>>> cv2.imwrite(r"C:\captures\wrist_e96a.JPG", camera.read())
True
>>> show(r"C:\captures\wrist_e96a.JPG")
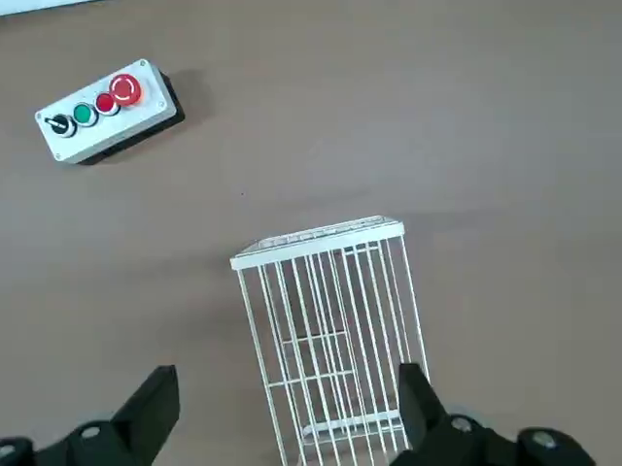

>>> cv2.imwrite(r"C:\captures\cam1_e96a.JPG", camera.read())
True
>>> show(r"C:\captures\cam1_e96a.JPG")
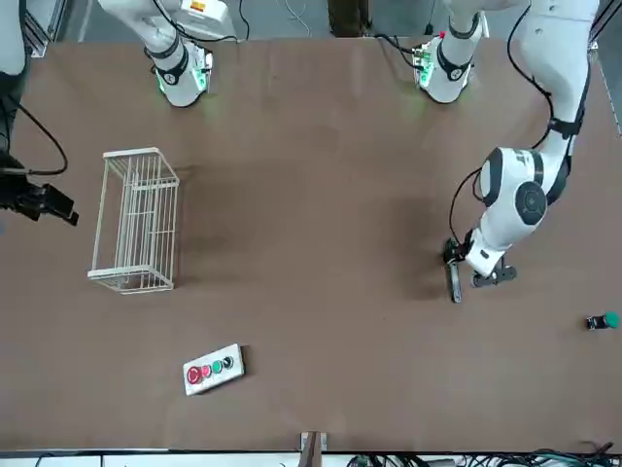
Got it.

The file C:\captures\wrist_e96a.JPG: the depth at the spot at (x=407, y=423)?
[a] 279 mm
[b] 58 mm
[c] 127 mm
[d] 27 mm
c
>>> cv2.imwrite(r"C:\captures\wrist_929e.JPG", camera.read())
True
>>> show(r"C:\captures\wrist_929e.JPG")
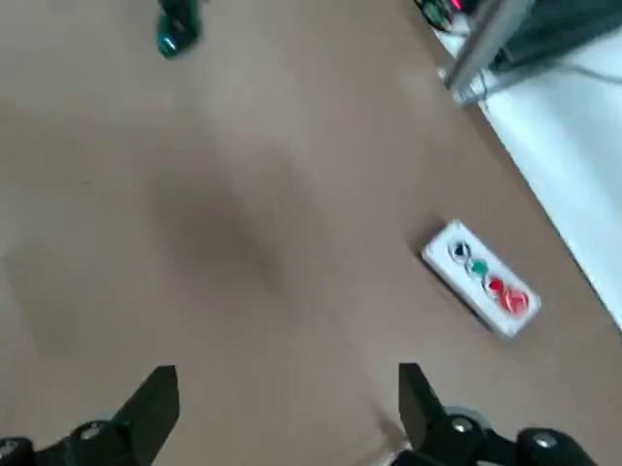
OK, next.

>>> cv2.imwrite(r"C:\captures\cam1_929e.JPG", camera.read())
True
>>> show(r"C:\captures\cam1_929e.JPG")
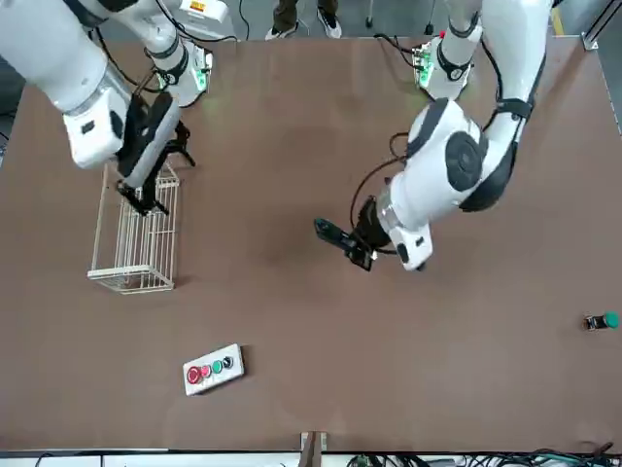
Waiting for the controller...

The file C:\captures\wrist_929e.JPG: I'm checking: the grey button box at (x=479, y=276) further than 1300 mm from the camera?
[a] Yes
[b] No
b
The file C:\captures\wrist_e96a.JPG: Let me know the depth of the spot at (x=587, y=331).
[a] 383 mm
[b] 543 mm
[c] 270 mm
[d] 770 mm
b
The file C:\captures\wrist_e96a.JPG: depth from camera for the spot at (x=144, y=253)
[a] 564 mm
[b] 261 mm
a
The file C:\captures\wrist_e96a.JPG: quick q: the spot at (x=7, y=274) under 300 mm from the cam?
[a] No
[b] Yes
a
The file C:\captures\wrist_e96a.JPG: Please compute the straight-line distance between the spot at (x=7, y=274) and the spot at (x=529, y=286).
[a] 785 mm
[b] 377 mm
a
